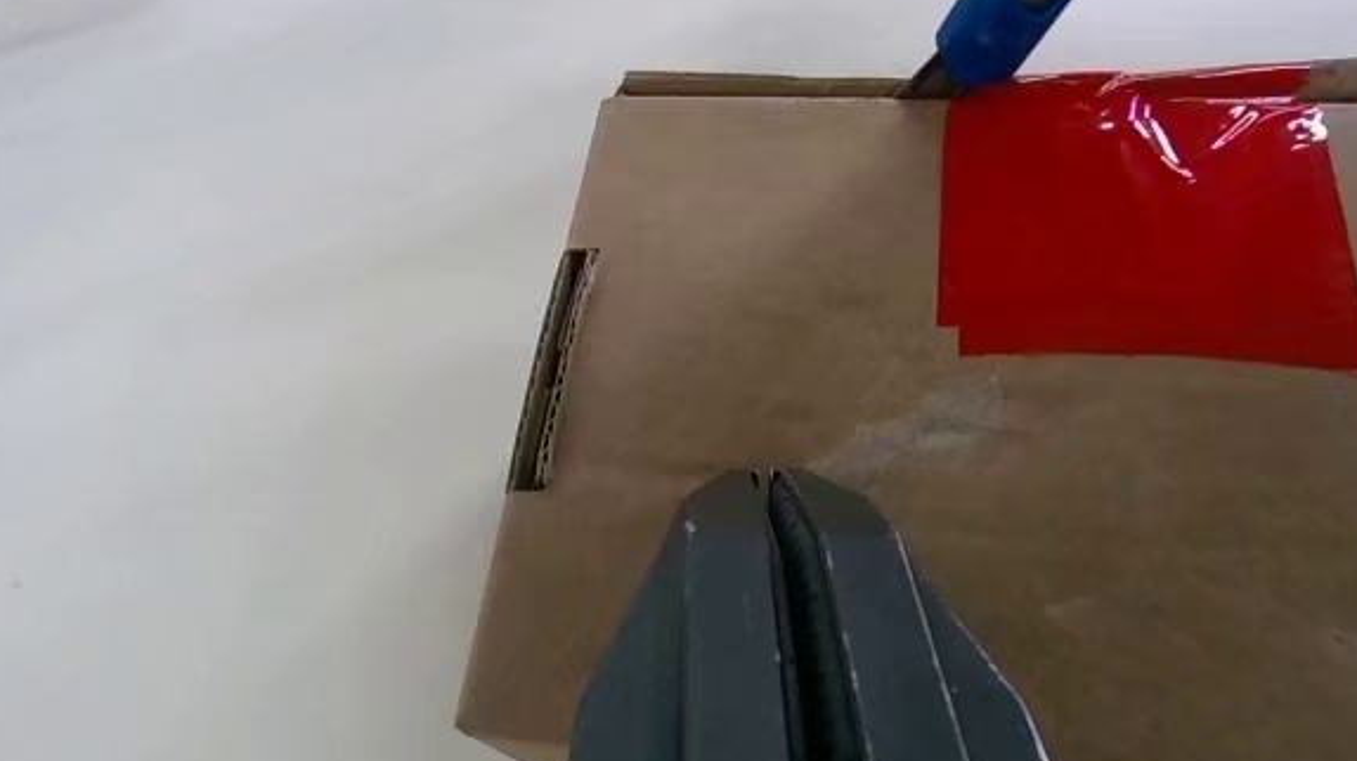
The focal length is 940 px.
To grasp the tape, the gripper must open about five centimetres.
